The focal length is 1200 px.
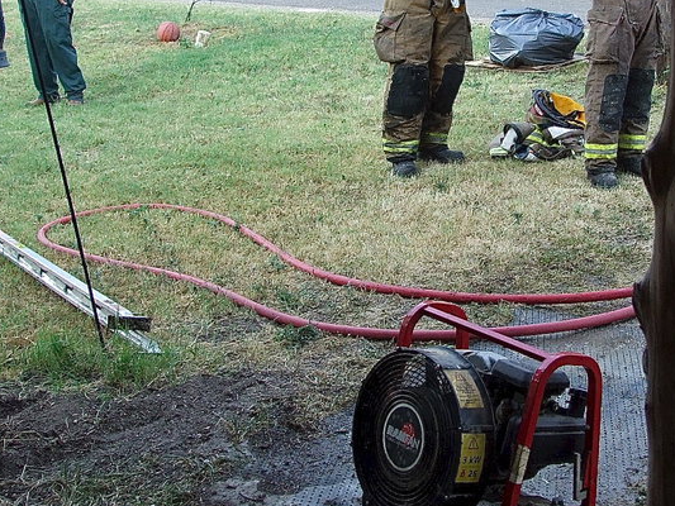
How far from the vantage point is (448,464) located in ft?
10.2

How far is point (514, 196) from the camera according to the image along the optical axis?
6.80m

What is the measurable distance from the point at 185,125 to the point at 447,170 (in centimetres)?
287

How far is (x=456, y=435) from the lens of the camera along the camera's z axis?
3072 mm

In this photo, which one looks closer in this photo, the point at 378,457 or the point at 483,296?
the point at 378,457

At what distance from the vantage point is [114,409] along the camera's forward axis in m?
4.36

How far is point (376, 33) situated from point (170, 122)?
2.98 m

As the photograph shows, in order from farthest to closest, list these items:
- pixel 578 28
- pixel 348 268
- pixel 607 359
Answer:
pixel 578 28 > pixel 348 268 > pixel 607 359

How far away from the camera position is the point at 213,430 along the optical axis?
13.7ft

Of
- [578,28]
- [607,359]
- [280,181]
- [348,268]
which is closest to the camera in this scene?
[607,359]

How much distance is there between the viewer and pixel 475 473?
10.2 feet

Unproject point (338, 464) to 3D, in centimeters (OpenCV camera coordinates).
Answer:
(1, 68, 392)

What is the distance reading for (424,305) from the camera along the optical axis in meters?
3.50

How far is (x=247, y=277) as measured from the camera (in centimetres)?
570

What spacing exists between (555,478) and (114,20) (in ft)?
47.9

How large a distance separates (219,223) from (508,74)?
192 inches

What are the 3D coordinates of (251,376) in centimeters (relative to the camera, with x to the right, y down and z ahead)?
(-32, 46, 461)

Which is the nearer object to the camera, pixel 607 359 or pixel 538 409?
pixel 538 409

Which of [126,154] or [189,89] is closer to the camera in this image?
[126,154]

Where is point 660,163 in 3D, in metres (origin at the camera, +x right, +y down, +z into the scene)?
(0.56, -0.15, 2.02)

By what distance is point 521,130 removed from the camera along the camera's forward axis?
7731 mm

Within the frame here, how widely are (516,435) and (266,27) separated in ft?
43.2

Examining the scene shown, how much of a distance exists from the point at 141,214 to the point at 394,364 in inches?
147
